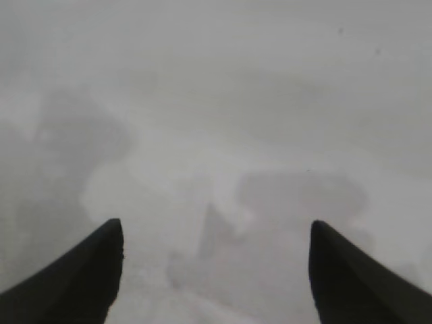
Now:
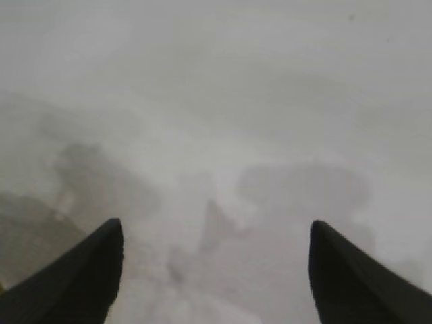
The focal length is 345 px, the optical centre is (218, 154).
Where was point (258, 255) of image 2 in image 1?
[257, 260]
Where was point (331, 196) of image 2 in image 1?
[329, 201]
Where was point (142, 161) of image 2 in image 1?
[141, 166]
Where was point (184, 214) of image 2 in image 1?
[183, 219]
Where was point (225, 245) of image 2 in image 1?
[224, 250]
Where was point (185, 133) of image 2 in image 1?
[184, 139]
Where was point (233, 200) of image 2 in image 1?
[232, 206]
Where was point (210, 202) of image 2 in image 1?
[209, 208]
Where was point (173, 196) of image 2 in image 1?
[172, 201]
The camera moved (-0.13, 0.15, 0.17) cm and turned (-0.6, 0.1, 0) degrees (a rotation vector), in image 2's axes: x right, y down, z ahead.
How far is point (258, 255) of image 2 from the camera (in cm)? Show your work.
In image 1: (257, 260)
Lens distortion: small
With the camera's turn undone = (257, 260) rotated by (0.6, -0.1, 0) degrees = (256, 256)
Parallax in x = 256 - 258 = -2 px, too small to triangulate
Depth by eye ≈ 24.5 cm
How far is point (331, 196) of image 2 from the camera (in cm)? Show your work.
In image 1: (329, 201)
Lens distortion: small
With the camera's turn undone = (329, 201) rotated by (0.6, -0.1, 0) degrees = (328, 197)
Parallax in x = 328 - 331 = -3 px, too small to triangulate
Depth by eye ≈ 24.1 cm
